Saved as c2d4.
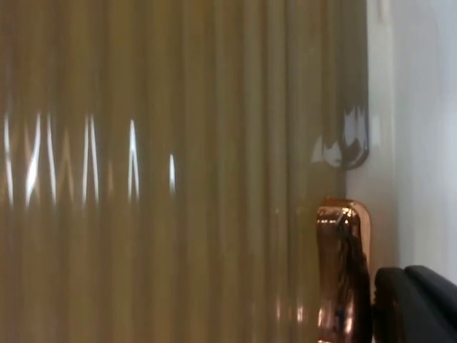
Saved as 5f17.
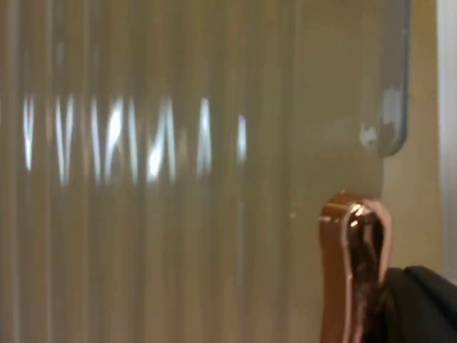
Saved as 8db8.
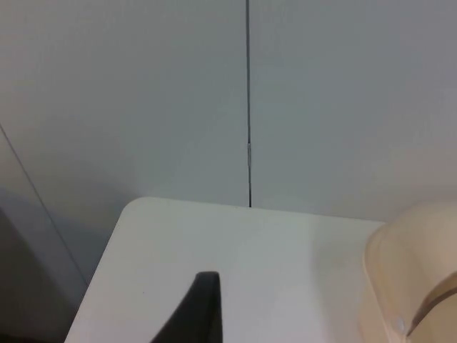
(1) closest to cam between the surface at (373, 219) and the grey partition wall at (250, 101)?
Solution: the grey partition wall at (250, 101)
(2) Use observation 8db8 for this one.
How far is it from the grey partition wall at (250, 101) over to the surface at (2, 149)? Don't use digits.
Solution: forty-four centimetres
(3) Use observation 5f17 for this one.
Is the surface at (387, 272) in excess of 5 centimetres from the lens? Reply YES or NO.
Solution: YES
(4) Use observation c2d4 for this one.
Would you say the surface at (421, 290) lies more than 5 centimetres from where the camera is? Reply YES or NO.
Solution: YES
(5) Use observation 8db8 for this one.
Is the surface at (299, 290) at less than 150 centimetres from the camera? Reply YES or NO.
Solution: YES
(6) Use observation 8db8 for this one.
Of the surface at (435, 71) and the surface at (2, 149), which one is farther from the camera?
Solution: the surface at (2, 149)
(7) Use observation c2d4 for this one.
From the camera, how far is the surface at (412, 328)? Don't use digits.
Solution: nine centimetres
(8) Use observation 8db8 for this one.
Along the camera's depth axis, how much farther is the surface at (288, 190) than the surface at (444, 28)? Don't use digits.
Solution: twenty-three centimetres
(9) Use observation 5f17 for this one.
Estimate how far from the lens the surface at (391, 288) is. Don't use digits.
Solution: eleven centimetres
